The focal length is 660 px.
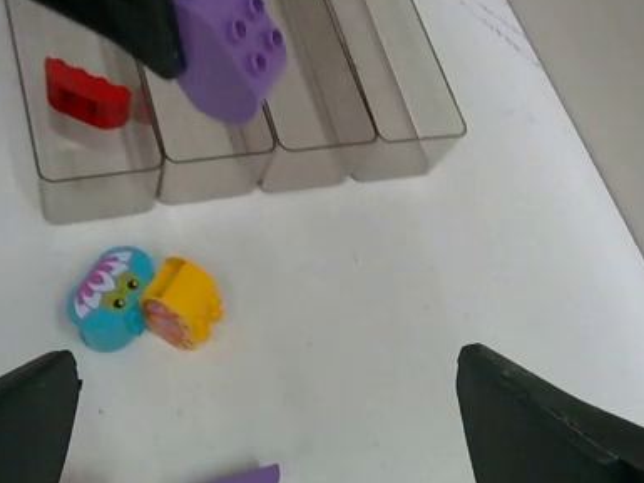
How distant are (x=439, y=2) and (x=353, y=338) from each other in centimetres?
36.7

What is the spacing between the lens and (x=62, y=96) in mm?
463

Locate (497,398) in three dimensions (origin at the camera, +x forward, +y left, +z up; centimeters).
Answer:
(12.0, -3.2, -2.9)

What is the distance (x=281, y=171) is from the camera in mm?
481

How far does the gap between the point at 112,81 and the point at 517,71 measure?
382 millimetres

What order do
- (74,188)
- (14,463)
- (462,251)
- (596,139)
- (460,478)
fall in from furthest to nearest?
(596,139) > (462,251) > (460,478) > (74,188) > (14,463)

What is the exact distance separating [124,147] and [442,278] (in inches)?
10.32

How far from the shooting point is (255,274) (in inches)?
18.70

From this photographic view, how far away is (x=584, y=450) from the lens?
8.6cm

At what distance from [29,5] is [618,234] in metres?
0.532

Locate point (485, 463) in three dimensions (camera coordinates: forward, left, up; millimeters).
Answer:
(127, -32, -43)

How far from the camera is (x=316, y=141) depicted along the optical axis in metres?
0.543

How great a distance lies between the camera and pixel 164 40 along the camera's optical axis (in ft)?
0.878

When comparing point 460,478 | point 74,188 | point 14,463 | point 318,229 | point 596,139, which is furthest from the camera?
point 596,139

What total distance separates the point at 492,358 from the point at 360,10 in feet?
1.787

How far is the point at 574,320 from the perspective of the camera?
0.547 m

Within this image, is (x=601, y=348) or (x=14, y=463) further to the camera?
(x=601, y=348)

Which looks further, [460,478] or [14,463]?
[460,478]

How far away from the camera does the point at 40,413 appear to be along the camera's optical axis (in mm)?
124

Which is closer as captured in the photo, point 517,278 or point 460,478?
point 460,478

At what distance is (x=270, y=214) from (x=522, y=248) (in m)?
0.218

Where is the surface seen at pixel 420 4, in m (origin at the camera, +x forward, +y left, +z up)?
(0.653, -0.094, 0.228)

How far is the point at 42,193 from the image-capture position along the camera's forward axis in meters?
0.410
